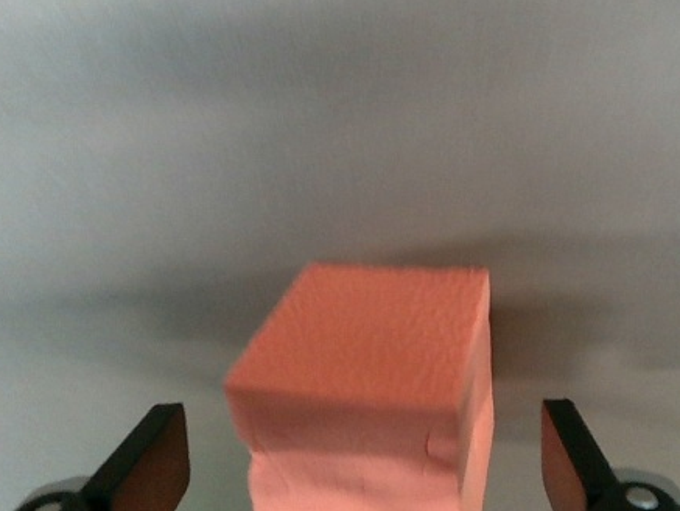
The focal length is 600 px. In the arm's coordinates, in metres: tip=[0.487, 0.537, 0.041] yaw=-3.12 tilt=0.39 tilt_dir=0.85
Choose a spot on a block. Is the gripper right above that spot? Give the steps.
Block: at (371, 424)
Where the gripper would land: (365, 411)
Error right in the image ≈ 0.008 m
Error up in the image ≈ 0.014 m (as if seen from straight overhead; perspective puts the point's pixel below the landing spot)
Image right, in the arm's axes = (cos(yaw), sin(yaw)) = (cos(-3.12), sin(-3.12)) = (-1.000, -0.022)
Image up, in the arm's axes = (-sin(yaw), cos(yaw)) = (0.022, -1.000)
Move = error right · image right + error up · image up = 0.008 · (-1.000, -0.022) + 0.014 · (0.022, -1.000) = (-0.008, -0.014) m
Target = tip + move = (0.487, 0.537) + (-0.008, -0.014) = (0.479, 0.523) m
Length of the move = √((-0.008)² + (-0.014)²) = 0.016 m
Lined up (within 0.02 m)? 0.016 < 0.02, so yes
